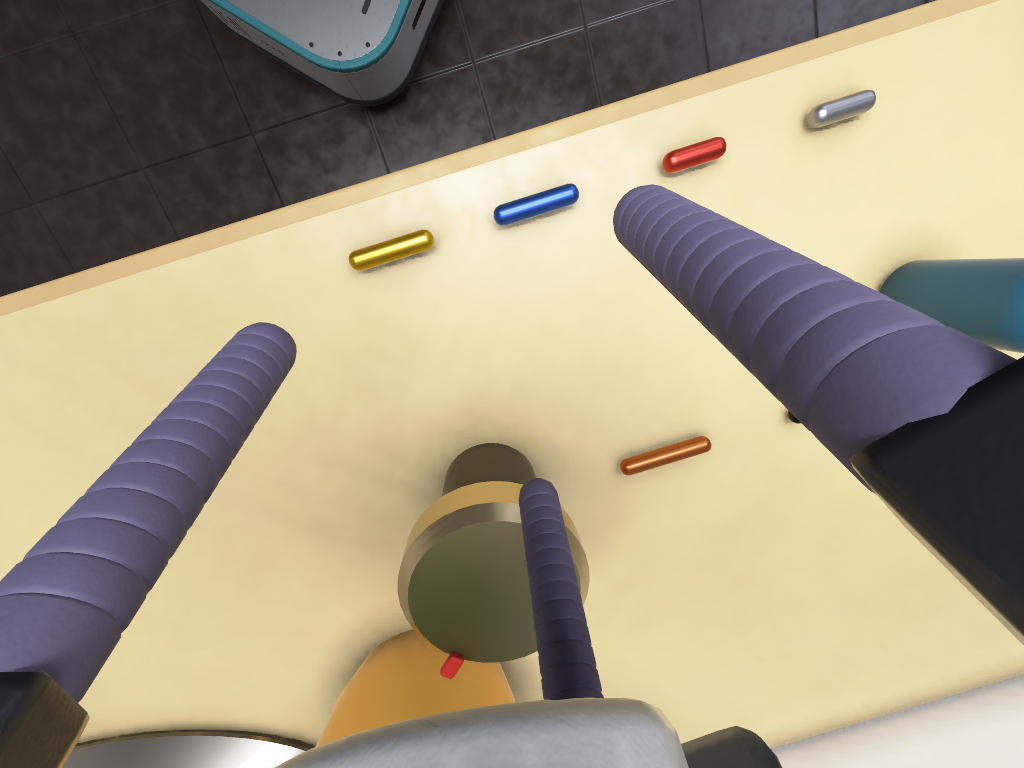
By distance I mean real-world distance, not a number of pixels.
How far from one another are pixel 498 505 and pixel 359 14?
999 millimetres

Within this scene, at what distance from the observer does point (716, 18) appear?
1.054m

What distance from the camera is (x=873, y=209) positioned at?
0.350 meters

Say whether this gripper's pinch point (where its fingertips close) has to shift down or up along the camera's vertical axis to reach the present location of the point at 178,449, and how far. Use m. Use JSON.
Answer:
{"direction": "down", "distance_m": 0.019}

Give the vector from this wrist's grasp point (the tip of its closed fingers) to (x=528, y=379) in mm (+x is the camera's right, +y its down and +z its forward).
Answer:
(25, 3, 229)

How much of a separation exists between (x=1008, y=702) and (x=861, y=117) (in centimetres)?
72.4

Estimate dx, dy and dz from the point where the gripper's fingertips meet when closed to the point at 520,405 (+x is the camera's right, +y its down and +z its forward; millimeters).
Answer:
(18, 27, 235)

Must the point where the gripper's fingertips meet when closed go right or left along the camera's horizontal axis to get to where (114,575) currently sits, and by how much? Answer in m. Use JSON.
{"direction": "left", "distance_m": 0.050}

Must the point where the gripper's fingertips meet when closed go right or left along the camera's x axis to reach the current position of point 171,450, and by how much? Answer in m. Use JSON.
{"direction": "left", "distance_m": 0.055}

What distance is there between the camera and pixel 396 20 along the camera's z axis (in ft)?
2.613

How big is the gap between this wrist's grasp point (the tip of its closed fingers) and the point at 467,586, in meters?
0.182

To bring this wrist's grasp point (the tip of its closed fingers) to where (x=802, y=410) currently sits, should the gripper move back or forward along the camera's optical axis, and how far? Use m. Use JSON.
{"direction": "back", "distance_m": 0.092}

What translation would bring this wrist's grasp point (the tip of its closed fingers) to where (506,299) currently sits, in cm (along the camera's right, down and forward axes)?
(0.5, -6.6, 20.8)

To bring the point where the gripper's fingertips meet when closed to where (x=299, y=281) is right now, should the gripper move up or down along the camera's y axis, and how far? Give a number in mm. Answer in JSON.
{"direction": "up", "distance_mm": 77}

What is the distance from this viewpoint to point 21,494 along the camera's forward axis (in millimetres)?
365

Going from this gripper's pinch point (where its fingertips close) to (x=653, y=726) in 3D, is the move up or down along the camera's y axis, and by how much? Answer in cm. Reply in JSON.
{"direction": "down", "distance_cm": 3.7}

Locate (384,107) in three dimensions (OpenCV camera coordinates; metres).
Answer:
(-0.331, -0.718, 1.055)

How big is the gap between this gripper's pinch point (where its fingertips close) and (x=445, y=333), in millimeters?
220

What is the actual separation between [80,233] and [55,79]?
1.164ft

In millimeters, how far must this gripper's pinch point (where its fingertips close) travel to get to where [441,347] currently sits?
223
